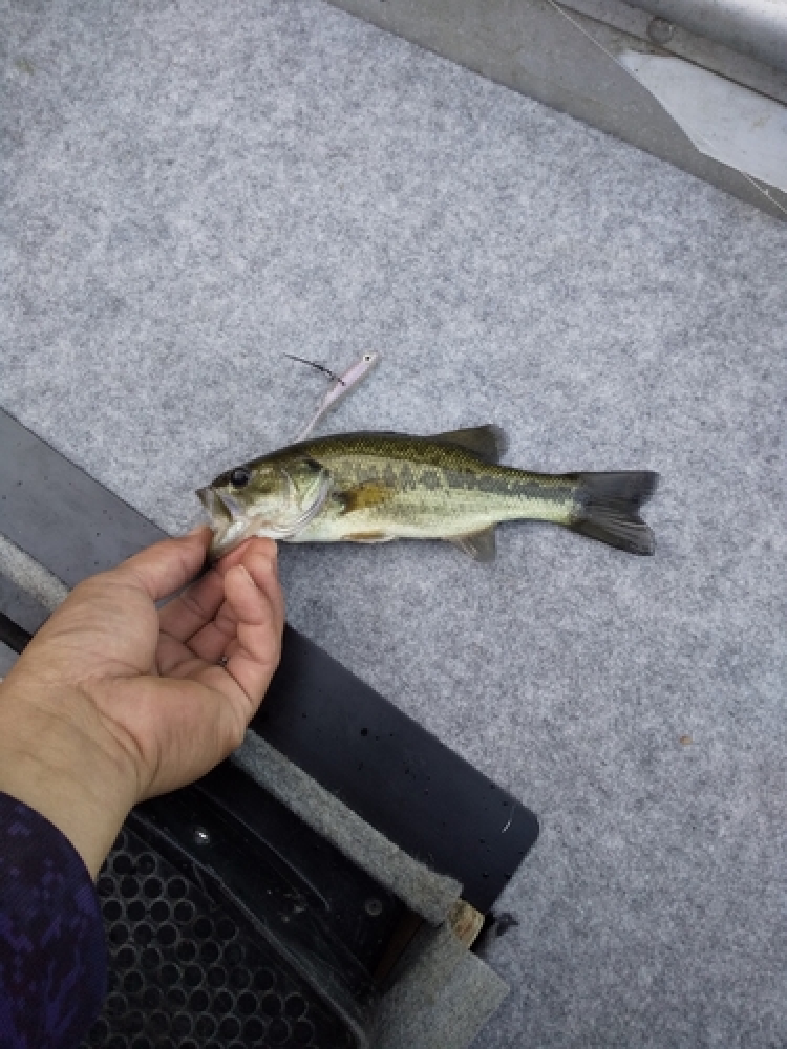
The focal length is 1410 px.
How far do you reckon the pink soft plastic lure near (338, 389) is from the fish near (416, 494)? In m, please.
About 0.070 m.

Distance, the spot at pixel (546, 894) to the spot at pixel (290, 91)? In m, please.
About 0.406 m.

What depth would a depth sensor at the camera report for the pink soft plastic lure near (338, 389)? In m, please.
About 0.658 m.

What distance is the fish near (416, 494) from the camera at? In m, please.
About 0.624 m.

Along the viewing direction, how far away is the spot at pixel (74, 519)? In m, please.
About 0.656 m.

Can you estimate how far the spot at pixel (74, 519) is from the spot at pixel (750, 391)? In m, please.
About 0.321 m.

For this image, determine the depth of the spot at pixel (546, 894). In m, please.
About 0.630 m.

